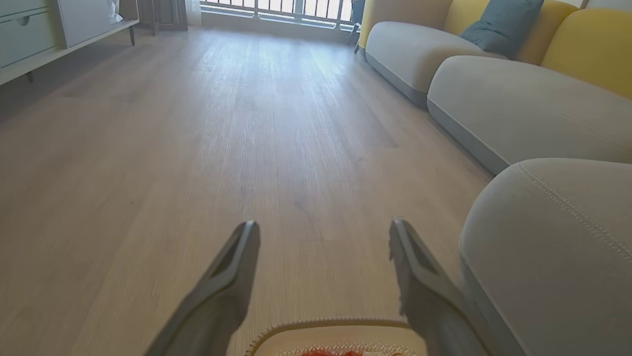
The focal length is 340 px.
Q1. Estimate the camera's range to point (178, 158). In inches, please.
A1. approx. 43.4 in

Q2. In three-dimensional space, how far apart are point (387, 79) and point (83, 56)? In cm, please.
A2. approx. 177.3 cm

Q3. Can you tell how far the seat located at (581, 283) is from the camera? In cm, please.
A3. approx. 42.2 cm

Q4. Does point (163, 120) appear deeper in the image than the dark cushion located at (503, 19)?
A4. no

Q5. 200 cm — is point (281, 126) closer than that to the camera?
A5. yes

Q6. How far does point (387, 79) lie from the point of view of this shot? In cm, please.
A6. approx. 218.2 cm

